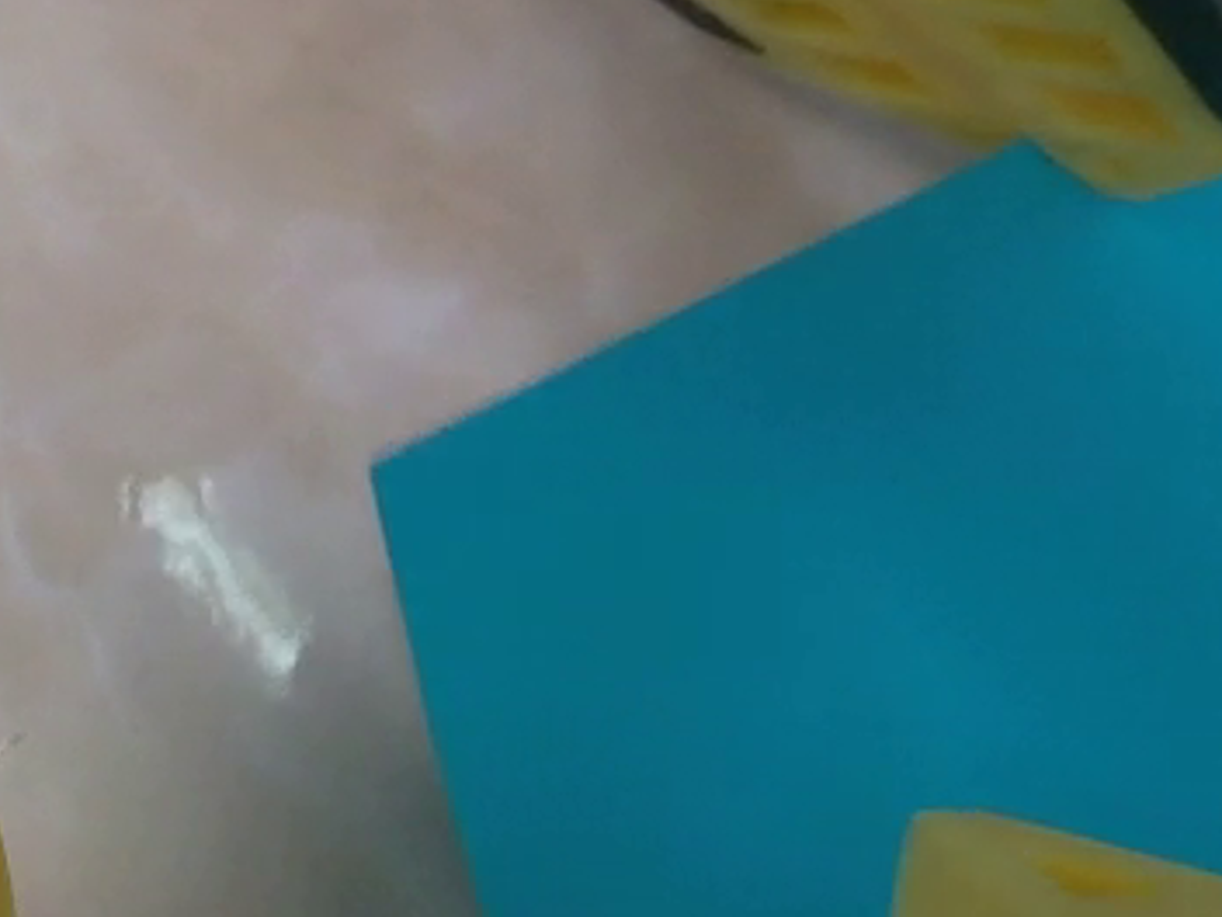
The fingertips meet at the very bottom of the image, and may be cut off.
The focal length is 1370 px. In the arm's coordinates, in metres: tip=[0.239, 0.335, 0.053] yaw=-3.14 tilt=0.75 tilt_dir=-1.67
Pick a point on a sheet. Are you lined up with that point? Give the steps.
Sheet: pixel (1005, 661)
Spot straight below the gripper: (412, 849)
Offset right in the image ≈ 0.061 m
Offset up in the image ≈ 0.018 m
Image right, in the arm's axes = (cos(yaw), sin(yaw)) = (cos(-3.14), sin(-3.14)) = (-1.000, -0.002)
Image up, in the arm's axes = (-sin(yaw), cos(yaw)) = (0.002, -1.000)
Move = offset right × image right + offset up × image up = 0.061 × (-1.000, -0.002) + 0.018 × (0.002, -1.000) = (-0.061, -0.018) m
Target = tip + move = (0.239, 0.335) + (-0.061, -0.018) = (0.178, 0.317) m
Distance to move = √((-0.061)² + (-0.018)²) = 0.064 m
Lined up (within 0.02 m)? 0.064 ≥ 0.02, so no
